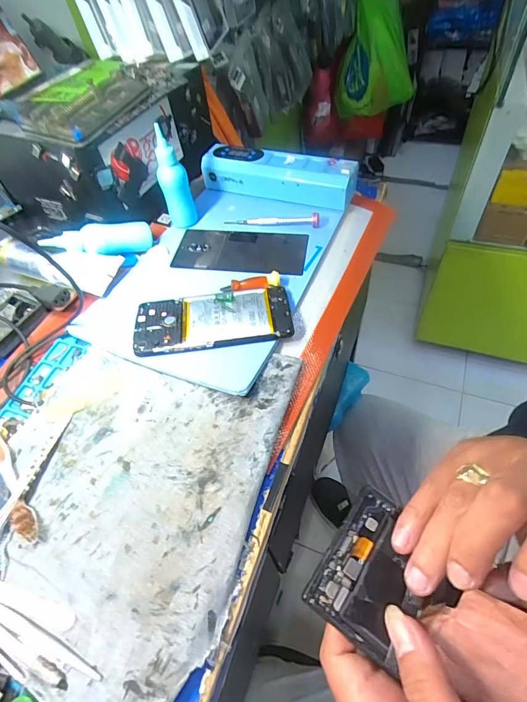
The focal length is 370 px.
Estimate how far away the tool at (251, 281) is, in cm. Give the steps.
Edge pixels: (220, 289), (280, 278)
Physical size across the line of sight ≈ 6.7 cm
Size in the image = √((280 − 220)² + (289 − 278)²) = 61 px
Distance = focal length × physical size ÷ size in the image = 370 × 6.7 ÷ 61 = 40.6 cm
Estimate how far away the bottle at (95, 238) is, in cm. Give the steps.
Edge pixels: (38, 241), (153, 237)
Physical size across the line of sight ≈ 13.7 cm
Size in the image = √((153 − 38)² + (241 − 237)²) = 115 px
Distance = focal length × physical size ÷ size in the image = 370 × 13.7 ÷ 115 = 44.1 cm
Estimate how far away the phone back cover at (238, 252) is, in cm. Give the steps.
Edge pixels: (176, 250), (306, 256)
Physical size across the line of sight ≈ 16.0 cm
Size in the image = √((306 − 176)² + (256 − 250)²) = 130 px
Distance = focal length × physical size ÷ size in the image = 370 × 16.0 ÷ 130 = 45.5 cm
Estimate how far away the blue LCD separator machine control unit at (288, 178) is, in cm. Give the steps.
Edge pixels: (201, 165), (355, 187)
Physical size across the line of sight ≈ 21.4 cm
Size in the image = √((355 − 201)² + (187 − 165)²) = 156 px
Distance = focal length × physical size ÷ size in the image = 370 × 21.4 ÷ 156 = 50.8 cm
